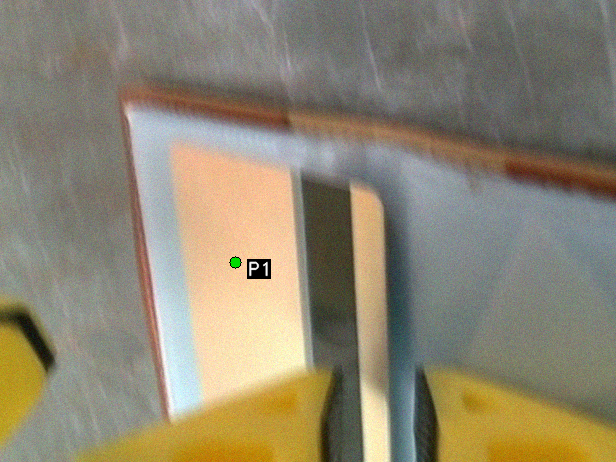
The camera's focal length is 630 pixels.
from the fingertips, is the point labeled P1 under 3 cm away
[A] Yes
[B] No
[B]
